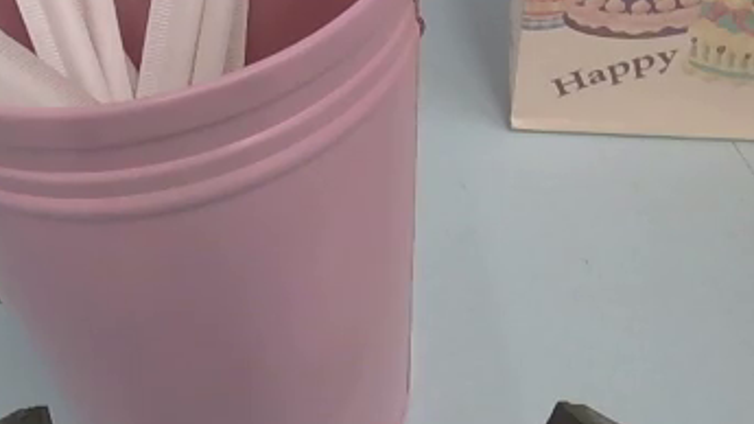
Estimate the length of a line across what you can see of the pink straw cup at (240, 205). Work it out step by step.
Real size: about 9.7 cm
Edge pixels: (26, 329), (414, 105)
Size in the image = sqrt((414 - 26)^2 + (329 - 105)^2) = 448 px
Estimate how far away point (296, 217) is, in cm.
16.3
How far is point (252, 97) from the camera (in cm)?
13.9
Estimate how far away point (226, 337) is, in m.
0.180
